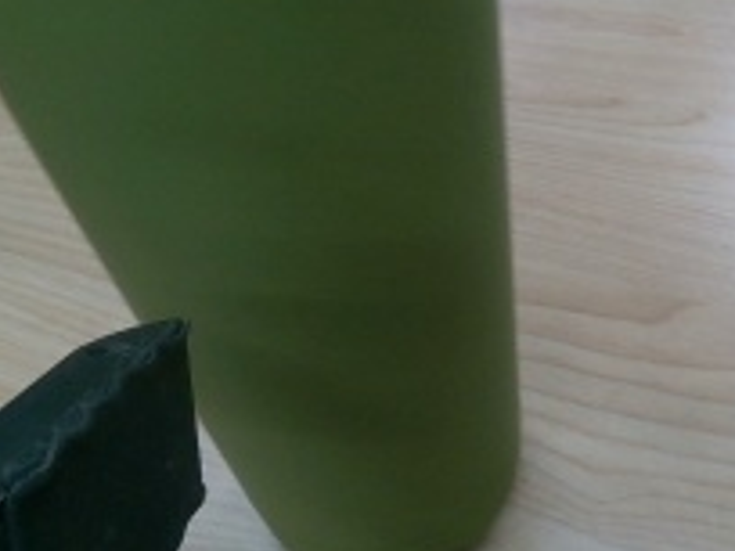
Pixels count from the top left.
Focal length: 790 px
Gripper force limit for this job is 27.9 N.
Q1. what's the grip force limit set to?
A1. 27.9 N

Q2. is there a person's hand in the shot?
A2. No, no hand visible.

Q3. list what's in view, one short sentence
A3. A large smooth green object, a light wood-grain surface, and a dark gripper finger at the lower left.

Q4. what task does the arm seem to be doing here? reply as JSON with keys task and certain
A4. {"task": "possibly approaching or handling the object in front of the gripper", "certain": false}

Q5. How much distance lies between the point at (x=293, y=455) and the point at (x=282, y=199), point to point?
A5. 2.5 inches.

